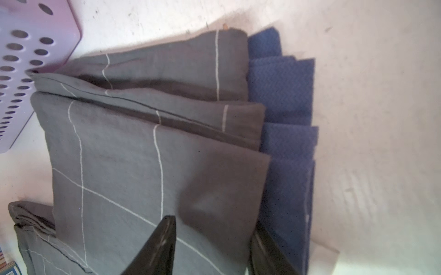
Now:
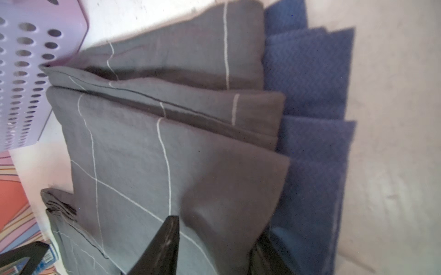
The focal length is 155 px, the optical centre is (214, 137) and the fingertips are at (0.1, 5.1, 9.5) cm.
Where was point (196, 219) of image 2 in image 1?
[189, 219]
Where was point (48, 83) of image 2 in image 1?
[32, 89]
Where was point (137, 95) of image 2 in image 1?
[133, 103]
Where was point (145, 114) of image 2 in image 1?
[141, 121]
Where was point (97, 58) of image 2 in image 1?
[92, 67]
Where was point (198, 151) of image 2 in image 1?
[192, 155]
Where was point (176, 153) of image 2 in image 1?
[170, 157]
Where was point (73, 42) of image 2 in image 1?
[64, 50]
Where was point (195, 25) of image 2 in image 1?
[190, 45]
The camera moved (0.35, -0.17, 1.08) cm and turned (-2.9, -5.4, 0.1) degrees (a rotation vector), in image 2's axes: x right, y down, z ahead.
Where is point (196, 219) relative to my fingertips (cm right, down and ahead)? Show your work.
Match in image 1: (189, 219)
Lens distortion: small
Without the rotation = (189, 219) rotated by (2.9, 5.4, -0.1) degrees = (204, 208)
Parallax in y = 208 − 219 = -11 px
Pixels from centre = 208 − 137 = 71 px
Depth = (focal length × move down − pixels from centre × move ahead) / parallax = (155 × (-0.17) − 71 × 1.08) / (-11) = (-26.35 − 76.68) / (-11) = -103.03 / (-11) = 9.4 cm
Right of the camera ≈ -1.1 cm
Down from the camera ≈ 4.6 cm
Offset = (right, down, depth) − fingertips = (-1.1, 4.6, 9.4) − (0.1, 5.1, 9.5) = (-1.2, -0.5, -0.1) cm
Between the fingers? yes
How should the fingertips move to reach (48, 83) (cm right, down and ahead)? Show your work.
Match in image 1: (32, 89)
Lens distortion: small
Without the rotation = (32, 89) rotated by (2.9, 5.4, -0.1) degrees = (61, 86)
Parallax in x = 61 − 48 = 13 px
Pixels from centre = 61 − 214 = -153 px
Depth = (focal length × move right − pixels from centre × move ahead) / parallax = (155 × 0.35 − (-153) × 1.08) / 13 = (54.25 − (-165.24)) / 13 = 219.49 / 13 = 16.9 cm
Right of the camera ≈ -18.2 cm
Down from the camera ≈ -5.4 cm
Offset = (right, down, depth) − fingertips = (-18.2, -5.4, 16.9) − (0.1, 5.1, 9.5) = (-18.3, -10.5, 7.4) cm
Between the fingers? no
